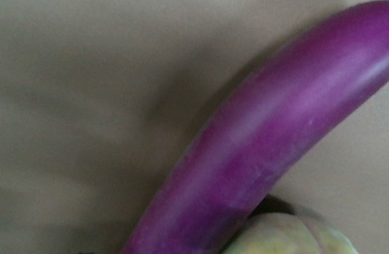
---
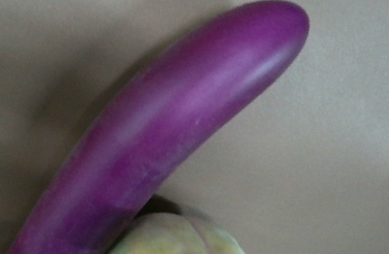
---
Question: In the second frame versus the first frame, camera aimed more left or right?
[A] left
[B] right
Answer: [B]

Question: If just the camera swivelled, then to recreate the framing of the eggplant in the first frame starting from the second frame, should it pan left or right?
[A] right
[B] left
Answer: [B]

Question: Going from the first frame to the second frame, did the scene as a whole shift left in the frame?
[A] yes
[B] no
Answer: [A]

